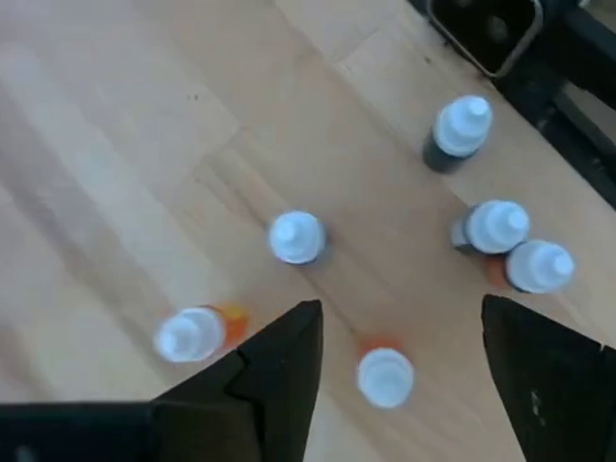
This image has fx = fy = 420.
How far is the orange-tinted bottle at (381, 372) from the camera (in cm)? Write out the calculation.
True size ≈ 1.8 cm
Opposite edges: (357, 372), (413, 372)
Size in pixels = 413 − 357 = 56 px
Depth = focal length × true size ÷ size in pixels = 420 × 1.8 ÷ 56 = 13.5 cm
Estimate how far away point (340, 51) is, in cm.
17.9
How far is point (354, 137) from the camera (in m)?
0.175
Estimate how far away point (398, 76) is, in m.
0.177
